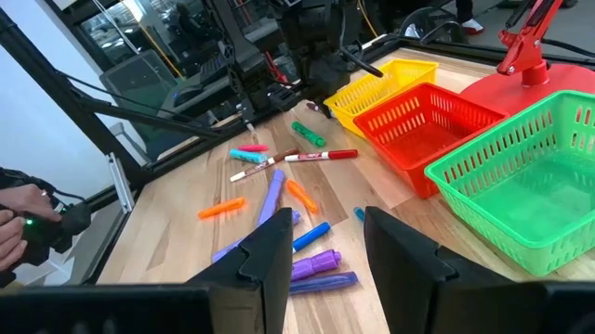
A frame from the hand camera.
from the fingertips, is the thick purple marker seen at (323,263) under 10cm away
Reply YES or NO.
NO
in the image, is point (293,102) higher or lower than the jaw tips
higher
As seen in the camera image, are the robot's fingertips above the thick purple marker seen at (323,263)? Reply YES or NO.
YES
